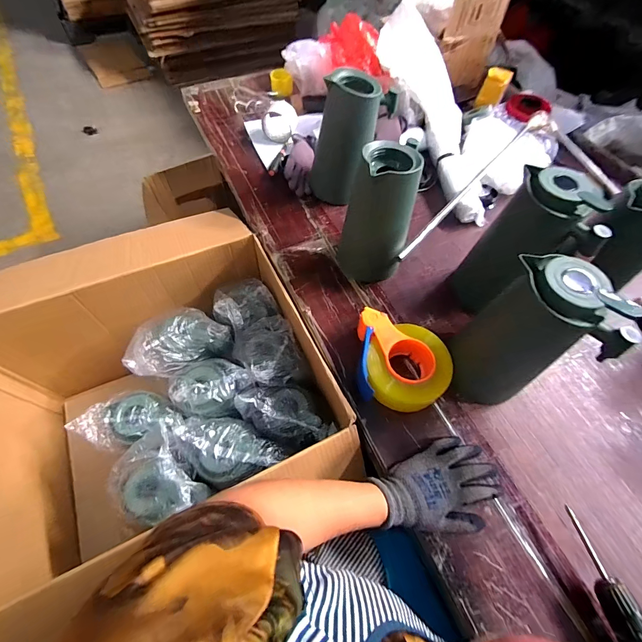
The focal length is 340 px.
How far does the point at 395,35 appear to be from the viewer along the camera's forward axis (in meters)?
0.82

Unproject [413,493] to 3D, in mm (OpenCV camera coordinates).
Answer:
(126, 234, 458)

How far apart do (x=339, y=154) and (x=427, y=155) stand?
344 millimetres

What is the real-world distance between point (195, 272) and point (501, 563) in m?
0.72

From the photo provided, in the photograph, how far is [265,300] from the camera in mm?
734

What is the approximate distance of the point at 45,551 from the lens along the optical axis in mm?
640

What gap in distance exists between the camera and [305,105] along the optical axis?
104.9 cm

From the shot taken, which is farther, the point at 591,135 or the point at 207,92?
the point at 591,135

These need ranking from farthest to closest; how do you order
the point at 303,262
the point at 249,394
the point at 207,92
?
the point at 207,92, the point at 303,262, the point at 249,394

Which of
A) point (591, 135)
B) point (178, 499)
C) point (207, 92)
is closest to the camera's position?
point (178, 499)

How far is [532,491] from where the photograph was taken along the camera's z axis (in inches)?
19.83

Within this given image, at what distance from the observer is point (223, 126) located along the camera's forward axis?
953 millimetres

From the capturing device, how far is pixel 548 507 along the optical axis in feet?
1.61

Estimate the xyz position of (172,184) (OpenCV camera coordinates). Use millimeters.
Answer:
(-627, -576, 1424)

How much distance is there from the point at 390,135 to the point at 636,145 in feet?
3.52

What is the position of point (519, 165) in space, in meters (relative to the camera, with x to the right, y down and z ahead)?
(0.485, -0.380, 0.823)

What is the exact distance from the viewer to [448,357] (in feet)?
1.79

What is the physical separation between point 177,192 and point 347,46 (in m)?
0.87

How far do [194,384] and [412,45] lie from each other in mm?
951

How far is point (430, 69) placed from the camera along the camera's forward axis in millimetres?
888

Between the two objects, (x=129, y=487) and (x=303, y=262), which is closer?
(x=129, y=487)

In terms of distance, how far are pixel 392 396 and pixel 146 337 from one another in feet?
1.57

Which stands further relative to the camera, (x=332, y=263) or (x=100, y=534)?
(x=100, y=534)
